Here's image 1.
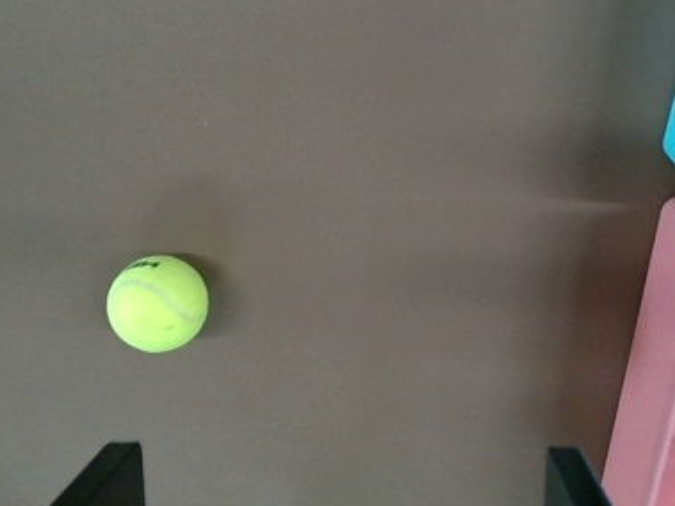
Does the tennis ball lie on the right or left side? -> Left
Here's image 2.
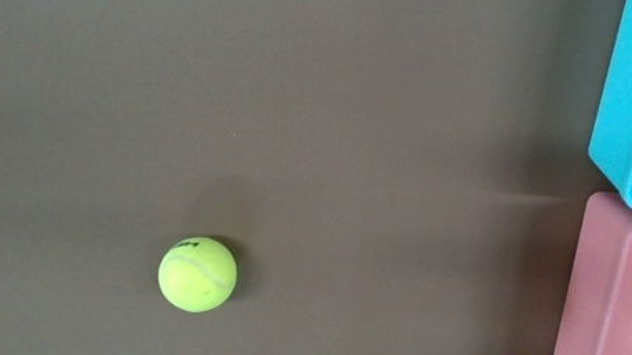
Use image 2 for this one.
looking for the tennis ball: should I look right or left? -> Left
